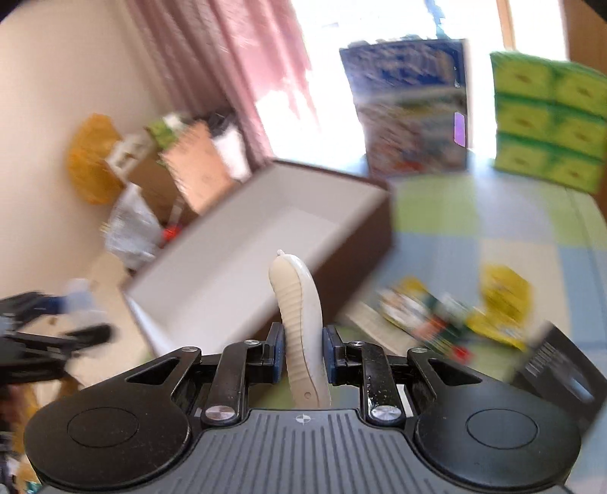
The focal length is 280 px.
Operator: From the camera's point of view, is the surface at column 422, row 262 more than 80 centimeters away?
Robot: No.
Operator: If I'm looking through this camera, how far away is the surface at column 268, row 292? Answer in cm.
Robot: Around 43.5 centimeters.
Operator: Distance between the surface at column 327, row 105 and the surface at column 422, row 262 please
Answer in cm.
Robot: Around 128.9 centimeters.
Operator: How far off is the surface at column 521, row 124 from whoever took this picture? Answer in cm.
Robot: Around 36.5 centimeters.
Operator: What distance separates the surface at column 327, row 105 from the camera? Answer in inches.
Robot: Around 53.5 inches.
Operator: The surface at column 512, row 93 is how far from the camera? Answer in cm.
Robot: Around 33.7 centimeters.
